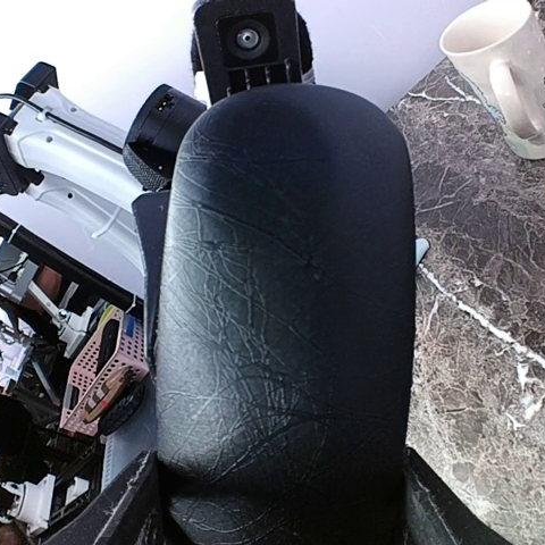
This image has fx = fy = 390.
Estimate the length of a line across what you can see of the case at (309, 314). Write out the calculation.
Actual size ≈ 5.7 cm
Edges: (159, 314), (414, 314)
Size in the image = 414 − 159 = 255 px
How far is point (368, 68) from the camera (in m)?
0.57
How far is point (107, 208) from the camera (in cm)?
37.8
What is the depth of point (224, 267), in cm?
8.1
